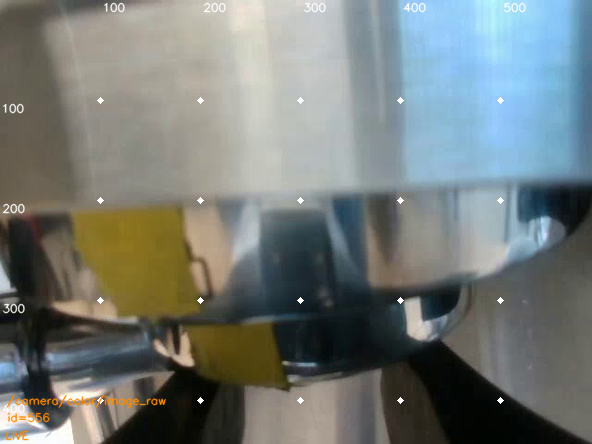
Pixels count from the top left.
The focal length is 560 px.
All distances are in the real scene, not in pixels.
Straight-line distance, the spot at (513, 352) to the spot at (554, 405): 21 mm.
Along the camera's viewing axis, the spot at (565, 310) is 161 mm out.
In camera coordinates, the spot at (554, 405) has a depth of 170 mm.
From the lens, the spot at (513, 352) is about 168 mm away.
